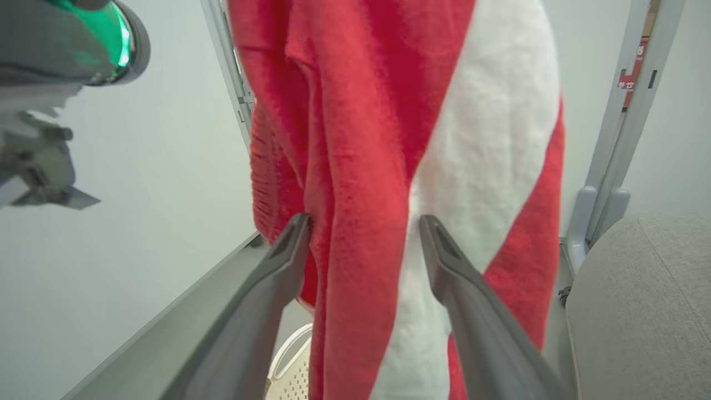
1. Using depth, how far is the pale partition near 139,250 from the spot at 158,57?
Straight line: 43.7 cm.
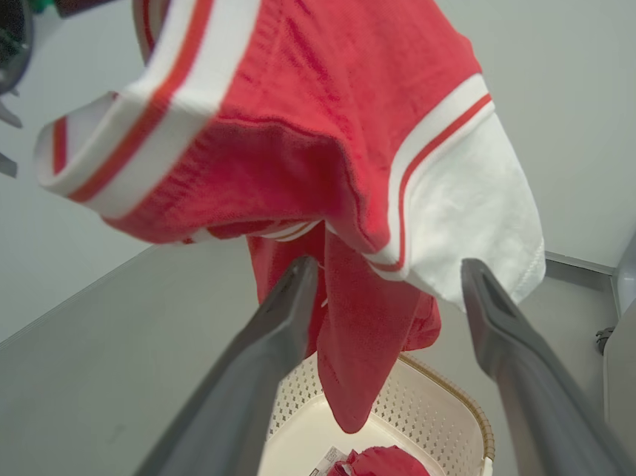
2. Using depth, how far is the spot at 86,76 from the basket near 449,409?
Straight line: 73.1 cm.
